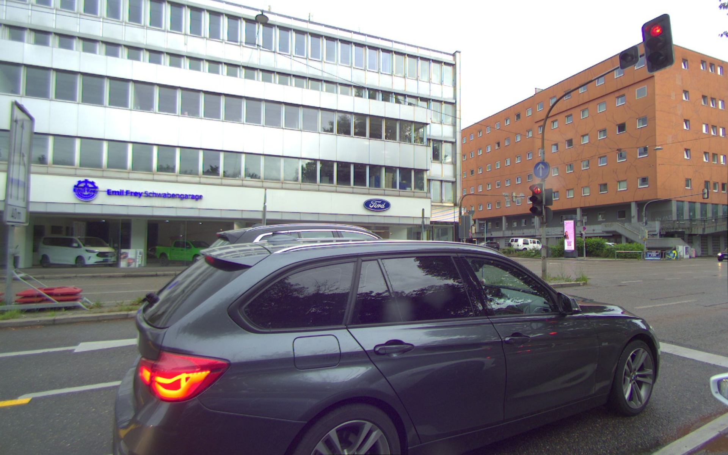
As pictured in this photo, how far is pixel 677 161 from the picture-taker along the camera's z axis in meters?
51.1

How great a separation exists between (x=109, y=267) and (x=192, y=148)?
363 inches

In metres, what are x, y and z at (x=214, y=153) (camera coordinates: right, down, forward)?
(-10.85, -5.24, 26.55)

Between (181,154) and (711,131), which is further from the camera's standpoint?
(711,131)

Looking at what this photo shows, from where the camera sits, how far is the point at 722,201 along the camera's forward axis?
55117mm

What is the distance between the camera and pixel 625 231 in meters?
49.5

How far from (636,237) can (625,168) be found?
1019 centimetres

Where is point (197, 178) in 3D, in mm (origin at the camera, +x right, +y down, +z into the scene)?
(-10389, -3031, 22864)

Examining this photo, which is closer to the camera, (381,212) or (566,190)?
(381,212)

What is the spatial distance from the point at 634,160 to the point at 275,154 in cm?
4989

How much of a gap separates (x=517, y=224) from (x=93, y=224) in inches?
2706

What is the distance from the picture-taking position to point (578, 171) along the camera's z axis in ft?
194

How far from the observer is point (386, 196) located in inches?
1085

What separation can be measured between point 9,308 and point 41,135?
69.8 feet

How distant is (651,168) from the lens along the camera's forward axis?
49217 millimetres

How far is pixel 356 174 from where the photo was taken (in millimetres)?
33836

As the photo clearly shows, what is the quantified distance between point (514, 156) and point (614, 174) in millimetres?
20726

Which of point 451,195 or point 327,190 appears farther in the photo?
point 451,195

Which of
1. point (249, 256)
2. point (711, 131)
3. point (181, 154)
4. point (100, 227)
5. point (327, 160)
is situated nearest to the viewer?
point (249, 256)

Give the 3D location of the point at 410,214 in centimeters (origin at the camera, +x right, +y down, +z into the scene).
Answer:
(334, -114, 2838)

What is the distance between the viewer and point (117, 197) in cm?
2124

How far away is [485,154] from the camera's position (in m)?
79.6

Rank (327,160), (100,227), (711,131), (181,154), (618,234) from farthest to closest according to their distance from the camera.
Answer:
1. (711,131)
2. (618,234)
3. (100,227)
4. (327,160)
5. (181,154)
